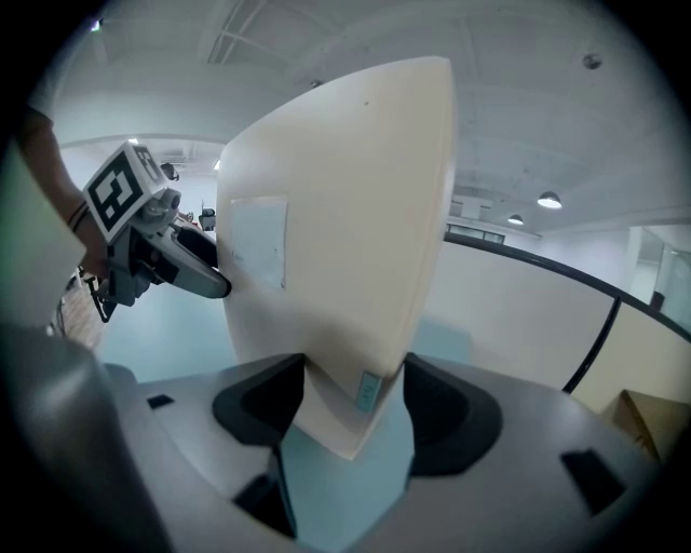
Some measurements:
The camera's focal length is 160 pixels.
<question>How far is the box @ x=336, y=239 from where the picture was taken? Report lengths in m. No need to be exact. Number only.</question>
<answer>0.07</answer>
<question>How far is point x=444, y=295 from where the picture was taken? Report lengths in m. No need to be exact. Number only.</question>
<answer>0.46</answer>
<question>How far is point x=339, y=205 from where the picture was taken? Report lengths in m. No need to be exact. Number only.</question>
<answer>0.07</answer>
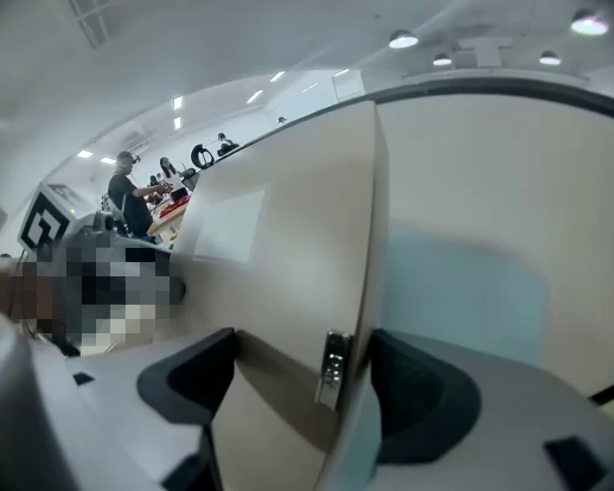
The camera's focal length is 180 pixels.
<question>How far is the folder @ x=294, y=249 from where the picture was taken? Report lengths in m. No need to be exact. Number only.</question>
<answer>0.10</answer>
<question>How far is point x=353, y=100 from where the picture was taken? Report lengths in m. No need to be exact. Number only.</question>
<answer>0.31</answer>
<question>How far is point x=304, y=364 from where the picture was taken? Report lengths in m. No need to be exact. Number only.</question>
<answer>0.08</answer>
